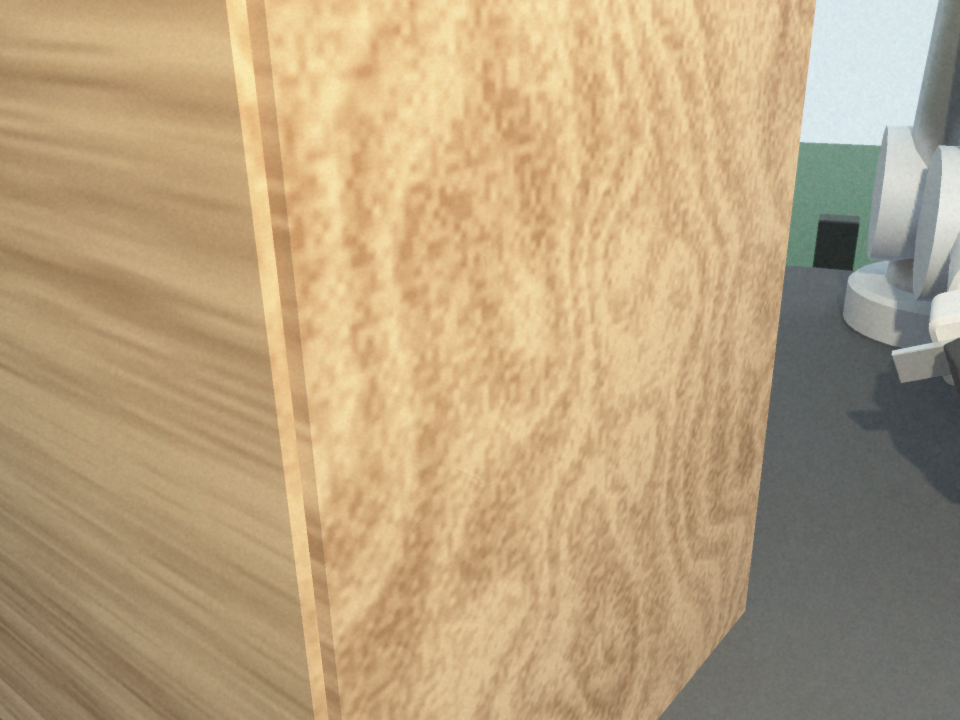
Measured in 3D, the distance from the point at (511, 626) to the point at (154, 453) is 9.9 cm.
The point at (128, 94) lies at roughly 15.4 cm from the camera.
The z-distance from the camera to the point at (628, 159) is 22.2 cm.
